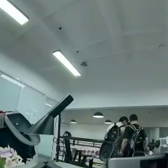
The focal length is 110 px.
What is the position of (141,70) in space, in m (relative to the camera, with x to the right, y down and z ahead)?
(2.030, -0.505, 4.149)

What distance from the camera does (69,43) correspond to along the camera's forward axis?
3.528 metres

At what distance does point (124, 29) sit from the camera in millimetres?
3110

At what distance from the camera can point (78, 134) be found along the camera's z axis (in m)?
5.362

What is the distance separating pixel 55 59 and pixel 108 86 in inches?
82.88

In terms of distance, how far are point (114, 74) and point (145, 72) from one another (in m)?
1.095

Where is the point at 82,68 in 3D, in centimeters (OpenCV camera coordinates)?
(-4.9, -60.6, 454.1)

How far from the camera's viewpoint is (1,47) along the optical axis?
2.355 m

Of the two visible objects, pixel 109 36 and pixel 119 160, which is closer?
pixel 119 160

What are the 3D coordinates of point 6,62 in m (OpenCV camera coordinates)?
(-1.921, -0.650, 2.455)

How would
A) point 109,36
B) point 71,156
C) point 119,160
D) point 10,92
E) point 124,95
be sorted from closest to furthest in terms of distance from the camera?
1. point 119,160
2. point 71,156
3. point 10,92
4. point 109,36
5. point 124,95

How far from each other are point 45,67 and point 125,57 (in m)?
2.773

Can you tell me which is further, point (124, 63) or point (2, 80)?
point (124, 63)

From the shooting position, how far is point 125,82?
4.177m

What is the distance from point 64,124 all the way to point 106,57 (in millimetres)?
3377

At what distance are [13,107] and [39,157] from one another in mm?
2024

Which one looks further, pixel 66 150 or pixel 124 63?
pixel 124 63

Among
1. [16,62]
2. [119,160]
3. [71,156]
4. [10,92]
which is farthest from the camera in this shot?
[16,62]

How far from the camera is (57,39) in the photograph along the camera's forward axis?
3.075 meters

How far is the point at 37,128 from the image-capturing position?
1.510 feet

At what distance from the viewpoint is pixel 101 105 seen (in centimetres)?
407.6

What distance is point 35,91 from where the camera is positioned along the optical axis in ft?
10.903

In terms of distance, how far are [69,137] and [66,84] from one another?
120.78 inches
